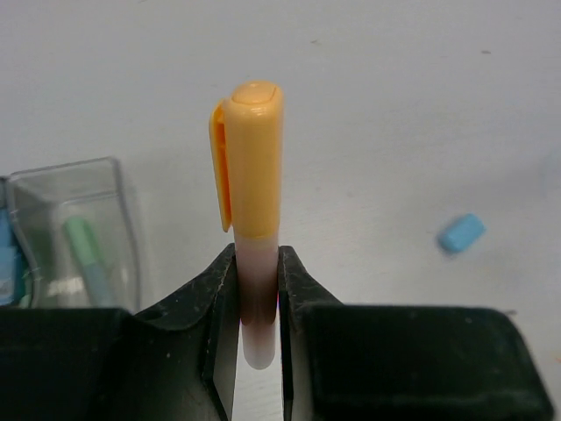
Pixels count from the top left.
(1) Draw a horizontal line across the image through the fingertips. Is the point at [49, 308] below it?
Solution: Yes
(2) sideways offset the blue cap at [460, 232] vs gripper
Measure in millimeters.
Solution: Right by 186 millimeters
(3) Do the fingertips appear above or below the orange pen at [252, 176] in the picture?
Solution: Below
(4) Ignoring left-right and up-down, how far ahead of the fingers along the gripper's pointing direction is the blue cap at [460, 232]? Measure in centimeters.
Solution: 11.5 centimeters
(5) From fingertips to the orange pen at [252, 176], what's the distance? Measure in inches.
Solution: 2.5 inches
